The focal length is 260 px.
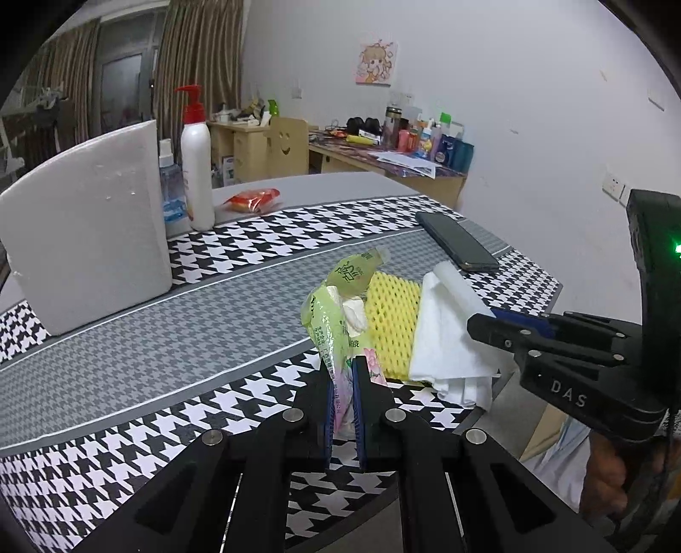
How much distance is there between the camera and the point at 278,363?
0.18 meters

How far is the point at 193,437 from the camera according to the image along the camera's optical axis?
0.13 meters

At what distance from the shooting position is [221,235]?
30.9 cm

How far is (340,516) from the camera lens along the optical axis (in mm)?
109

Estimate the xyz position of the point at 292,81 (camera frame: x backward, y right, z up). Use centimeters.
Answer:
(-171.1, -44.2, 189.5)

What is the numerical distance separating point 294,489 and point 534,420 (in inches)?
7.88

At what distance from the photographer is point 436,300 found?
20.9 cm

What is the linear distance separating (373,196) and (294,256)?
0.27 metres

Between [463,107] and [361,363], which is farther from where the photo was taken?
[463,107]

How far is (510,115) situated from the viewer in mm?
735

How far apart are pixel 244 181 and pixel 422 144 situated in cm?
130.1

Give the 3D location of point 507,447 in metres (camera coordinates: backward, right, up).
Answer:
(-0.146, 0.126, -0.115)

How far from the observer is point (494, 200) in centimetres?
97.1

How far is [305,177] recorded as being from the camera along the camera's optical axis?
0.53 metres

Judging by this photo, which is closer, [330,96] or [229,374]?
[229,374]

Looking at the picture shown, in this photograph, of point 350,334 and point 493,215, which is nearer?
point 350,334

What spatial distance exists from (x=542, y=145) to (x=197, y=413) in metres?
1.26
